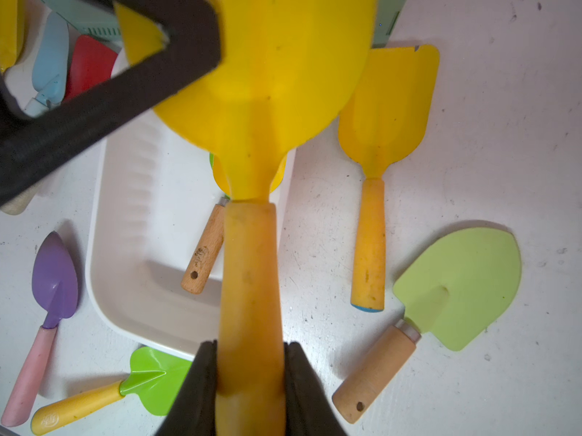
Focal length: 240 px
**Question:** I need to know whether the yellow plastic shovel located at (x=384, y=114) is less than 10 cm from the hand's fingertips.
**Answer:** no

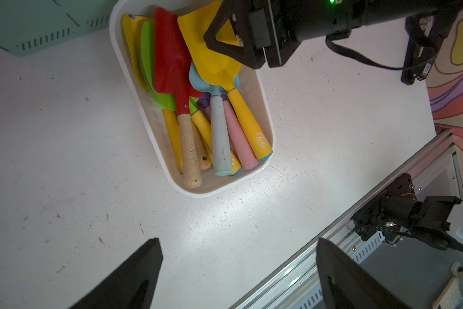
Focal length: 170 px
**Question:** I need to know whether the shovel located at (x=172, y=56) is less than 33 cm from the hand's fingertips.
**Answer:** yes

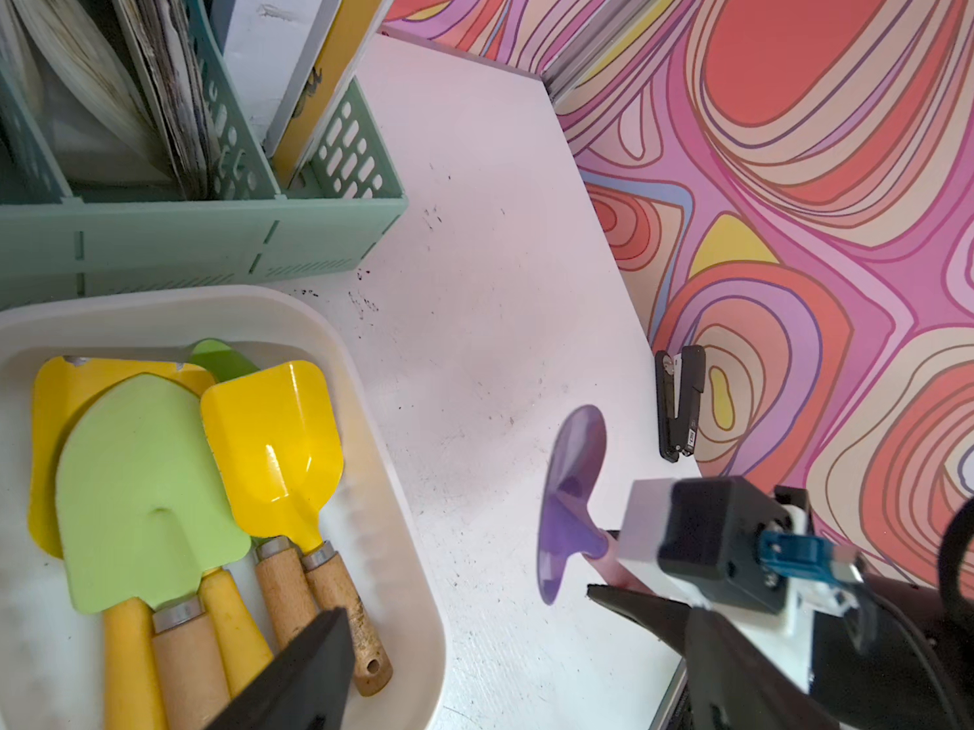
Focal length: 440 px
**Question:** I need to know whether the white tub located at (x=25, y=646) is less than 10 cm from the hand's fingertips.
**Answer:** no

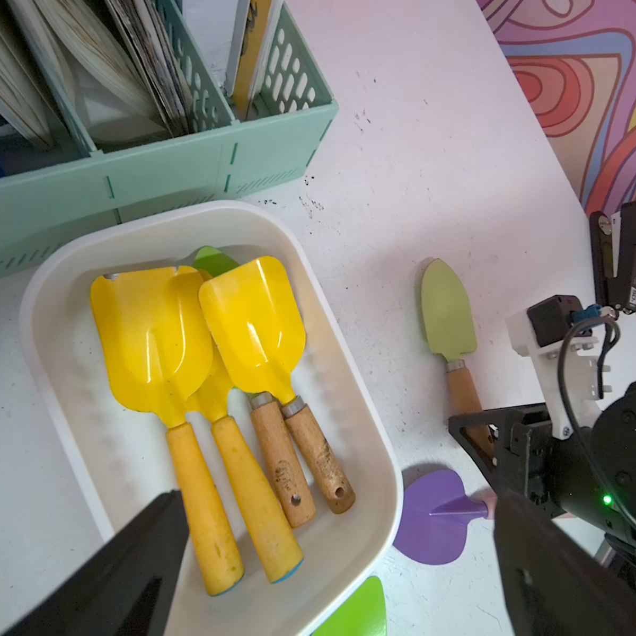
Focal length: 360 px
**Question:** I need to know whether the purple shovel located at (x=439, y=511) is less than 18 cm from the hand's fingertips.
**Answer:** no

